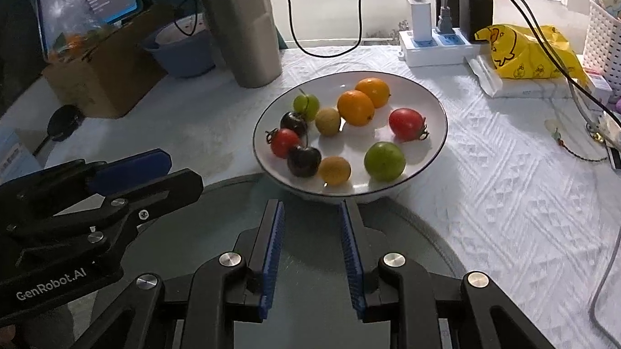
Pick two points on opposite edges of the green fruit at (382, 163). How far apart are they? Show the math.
True size: about 3.0 cm
Edge pixels: (370, 176), (399, 147)
Apparent size = sqrt((399 - 370)^2 + (176 - 147)^2) = 41 px
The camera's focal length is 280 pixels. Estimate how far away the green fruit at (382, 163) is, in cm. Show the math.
Depth = focal length * true size / apparent size = 280 * 3.0 / 41 = 20.5 cm
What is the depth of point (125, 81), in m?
0.400
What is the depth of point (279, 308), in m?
0.161
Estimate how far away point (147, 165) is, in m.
0.155
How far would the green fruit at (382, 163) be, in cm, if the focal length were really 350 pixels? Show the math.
Depth = focal length * true size / apparent size = 350 * 3.0 / 41 = 25.6 cm
